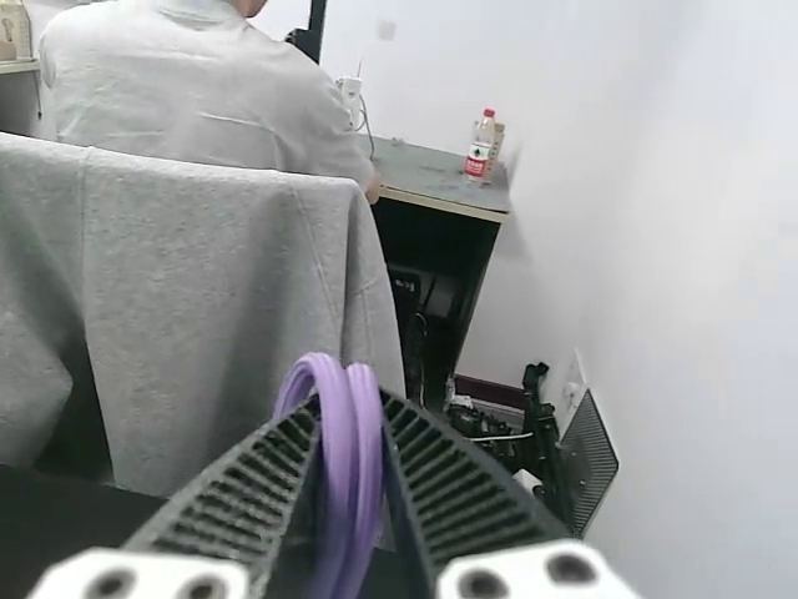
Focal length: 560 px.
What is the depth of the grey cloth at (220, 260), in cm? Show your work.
True size ≈ 31.3 cm
Edge pixels: (83, 316), (366, 201)
Size in pixels = √((366 − 83)² + (316 − 201)²) = 305 px
Distance = focal length × true size / size in pixels = 560 × 31.3 / 305 = 57.5 cm
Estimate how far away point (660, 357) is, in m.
1.025
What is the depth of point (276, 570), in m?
0.082
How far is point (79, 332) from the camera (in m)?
0.599
